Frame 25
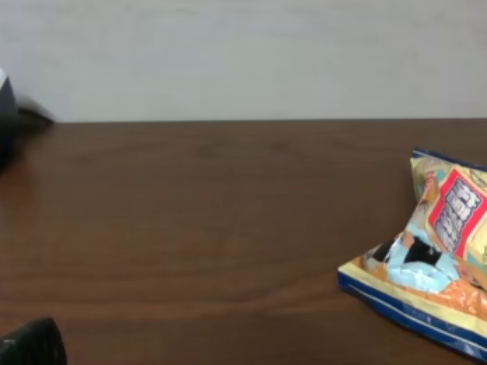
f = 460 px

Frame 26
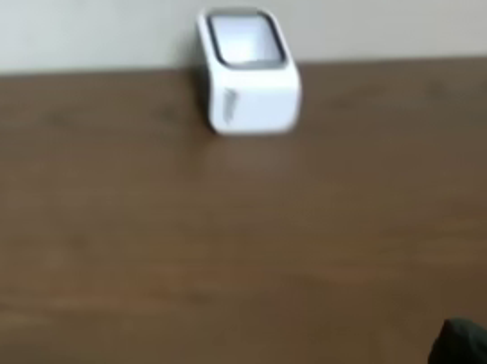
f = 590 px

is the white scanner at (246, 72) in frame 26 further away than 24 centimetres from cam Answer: Yes
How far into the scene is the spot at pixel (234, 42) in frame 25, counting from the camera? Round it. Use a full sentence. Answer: Looking through the camera, the spot at pixel (234, 42) in frame 25 is about 55 centimetres away.
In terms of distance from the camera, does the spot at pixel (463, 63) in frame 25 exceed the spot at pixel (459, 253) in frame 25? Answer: Yes
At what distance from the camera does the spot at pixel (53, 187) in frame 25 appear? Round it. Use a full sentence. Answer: Seen from the camera, the spot at pixel (53, 187) in frame 25 lies at a depth of 45 centimetres.
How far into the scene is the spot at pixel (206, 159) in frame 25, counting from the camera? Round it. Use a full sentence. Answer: The z-distance from the camera to the spot at pixel (206, 159) in frame 25 is 50 centimetres.
